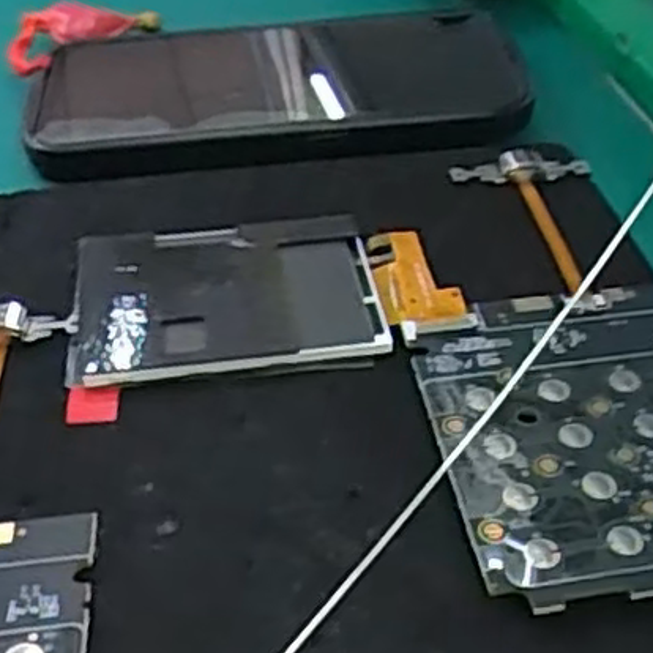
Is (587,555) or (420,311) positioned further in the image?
(420,311)

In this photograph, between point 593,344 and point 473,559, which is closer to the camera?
point 473,559

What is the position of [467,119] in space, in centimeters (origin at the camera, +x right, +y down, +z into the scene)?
(4.6, -6.7, 34.1)

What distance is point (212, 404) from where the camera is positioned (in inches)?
8.02

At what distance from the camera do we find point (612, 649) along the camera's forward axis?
15.5 centimetres

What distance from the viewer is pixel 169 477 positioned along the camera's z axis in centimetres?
18.8

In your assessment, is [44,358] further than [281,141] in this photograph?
No

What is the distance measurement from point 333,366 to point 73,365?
0.052m

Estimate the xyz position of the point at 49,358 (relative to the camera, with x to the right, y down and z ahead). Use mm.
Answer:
(-55, 7, 211)

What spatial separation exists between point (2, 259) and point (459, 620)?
0.436 feet

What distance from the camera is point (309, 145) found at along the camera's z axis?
342mm

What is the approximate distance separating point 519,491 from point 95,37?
29.6 cm

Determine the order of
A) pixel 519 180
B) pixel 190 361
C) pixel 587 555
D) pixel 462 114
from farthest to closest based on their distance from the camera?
pixel 462 114 > pixel 519 180 > pixel 190 361 > pixel 587 555

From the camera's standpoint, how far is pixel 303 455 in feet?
0.625

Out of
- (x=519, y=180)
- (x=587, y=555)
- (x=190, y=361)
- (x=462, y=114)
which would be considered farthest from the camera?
(x=462, y=114)

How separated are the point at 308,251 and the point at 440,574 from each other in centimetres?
9.0

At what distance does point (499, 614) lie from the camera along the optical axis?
16.0 cm

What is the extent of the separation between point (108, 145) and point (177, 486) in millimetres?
179

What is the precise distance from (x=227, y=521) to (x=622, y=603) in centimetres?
6.8

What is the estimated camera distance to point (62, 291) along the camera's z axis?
0.223 meters

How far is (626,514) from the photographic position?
17.2 centimetres

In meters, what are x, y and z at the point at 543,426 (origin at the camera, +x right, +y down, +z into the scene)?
(0.040, 0.018, 0.189)

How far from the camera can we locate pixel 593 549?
0.166 metres
